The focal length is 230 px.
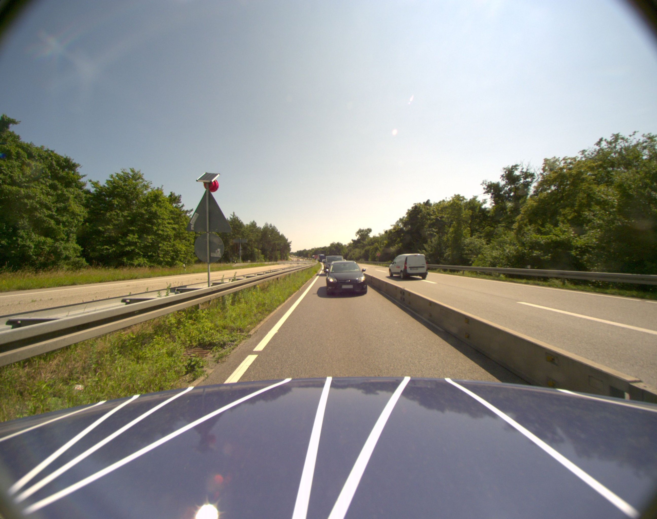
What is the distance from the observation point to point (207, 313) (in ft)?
18.3

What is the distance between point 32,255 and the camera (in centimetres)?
1488

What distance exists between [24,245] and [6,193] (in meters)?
3.26

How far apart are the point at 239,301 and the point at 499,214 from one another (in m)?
36.0

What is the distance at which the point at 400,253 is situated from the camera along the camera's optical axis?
4583 centimetres

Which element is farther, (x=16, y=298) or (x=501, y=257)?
(x=501, y=257)

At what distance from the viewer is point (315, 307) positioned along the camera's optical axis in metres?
8.23

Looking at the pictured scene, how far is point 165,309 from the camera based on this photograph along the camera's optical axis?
3767mm

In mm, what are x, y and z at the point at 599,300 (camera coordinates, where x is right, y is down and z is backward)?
(9245, 1333, -7904)

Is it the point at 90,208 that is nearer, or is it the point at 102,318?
the point at 102,318

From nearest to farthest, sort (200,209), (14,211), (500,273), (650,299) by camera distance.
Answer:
(200,209) < (650,299) < (500,273) < (14,211)

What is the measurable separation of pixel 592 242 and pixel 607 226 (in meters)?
1.92

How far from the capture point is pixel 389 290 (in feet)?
30.4

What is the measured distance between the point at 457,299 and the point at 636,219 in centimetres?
849

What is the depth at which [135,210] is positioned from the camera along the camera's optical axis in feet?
91.3

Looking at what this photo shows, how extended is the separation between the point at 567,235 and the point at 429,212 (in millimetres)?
25676

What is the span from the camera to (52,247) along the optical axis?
659 inches

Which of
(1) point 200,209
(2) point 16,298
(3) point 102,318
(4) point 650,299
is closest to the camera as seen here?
(3) point 102,318

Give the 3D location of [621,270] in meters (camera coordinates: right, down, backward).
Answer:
(11.92, 0.33, -9.43)

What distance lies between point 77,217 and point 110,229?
604 cm

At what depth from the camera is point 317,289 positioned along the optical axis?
42.5 ft

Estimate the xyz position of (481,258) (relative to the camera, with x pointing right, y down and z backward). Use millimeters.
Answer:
(14463, -362, -22048)

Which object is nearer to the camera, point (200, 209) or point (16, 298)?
point (200, 209)
